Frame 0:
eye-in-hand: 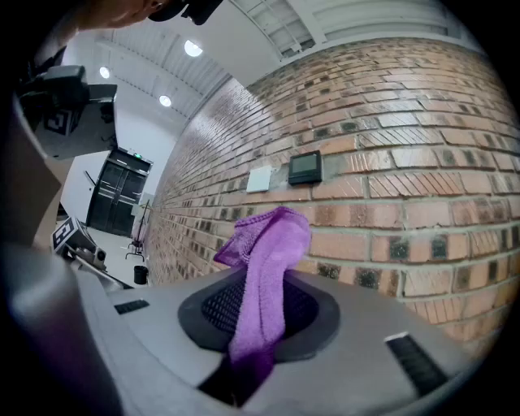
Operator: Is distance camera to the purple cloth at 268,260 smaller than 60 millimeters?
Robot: No
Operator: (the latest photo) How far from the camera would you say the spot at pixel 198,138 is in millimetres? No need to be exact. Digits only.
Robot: 1306
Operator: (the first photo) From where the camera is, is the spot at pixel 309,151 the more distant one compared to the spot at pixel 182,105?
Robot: No
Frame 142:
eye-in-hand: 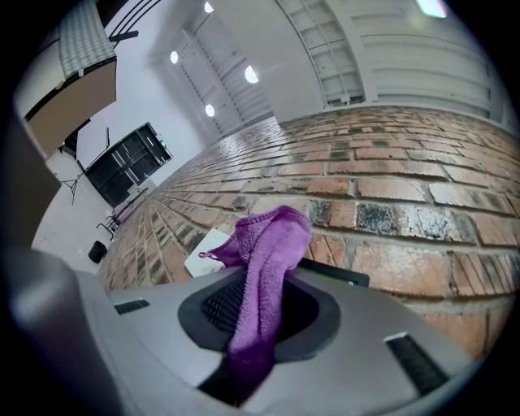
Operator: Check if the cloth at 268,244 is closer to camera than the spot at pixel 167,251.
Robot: Yes
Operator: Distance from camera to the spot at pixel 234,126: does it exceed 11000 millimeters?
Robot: No
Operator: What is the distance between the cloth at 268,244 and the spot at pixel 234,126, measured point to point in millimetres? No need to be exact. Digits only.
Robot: 5566
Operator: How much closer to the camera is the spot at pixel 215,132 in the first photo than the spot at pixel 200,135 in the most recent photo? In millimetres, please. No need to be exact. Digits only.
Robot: 3781
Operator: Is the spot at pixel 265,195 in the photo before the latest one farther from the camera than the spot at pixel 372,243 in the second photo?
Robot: Yes
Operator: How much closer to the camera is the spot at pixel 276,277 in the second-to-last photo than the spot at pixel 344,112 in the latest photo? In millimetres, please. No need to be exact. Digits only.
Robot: 438
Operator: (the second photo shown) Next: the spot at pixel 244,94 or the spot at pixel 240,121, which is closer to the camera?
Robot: spot at pixel 244,94
